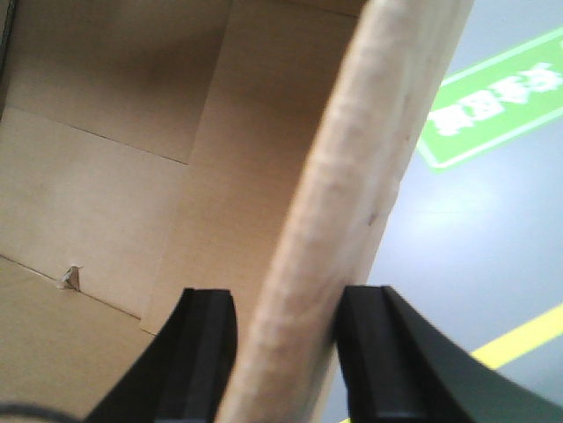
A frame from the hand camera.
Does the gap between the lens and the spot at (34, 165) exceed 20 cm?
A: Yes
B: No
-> A
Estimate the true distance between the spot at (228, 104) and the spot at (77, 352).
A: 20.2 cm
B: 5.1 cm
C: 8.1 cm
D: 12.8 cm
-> A
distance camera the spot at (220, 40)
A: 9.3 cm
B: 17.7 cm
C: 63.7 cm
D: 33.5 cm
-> D
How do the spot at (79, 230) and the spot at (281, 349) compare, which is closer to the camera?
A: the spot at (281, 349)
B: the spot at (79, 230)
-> A
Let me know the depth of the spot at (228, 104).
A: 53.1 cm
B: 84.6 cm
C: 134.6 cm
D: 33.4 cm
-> D
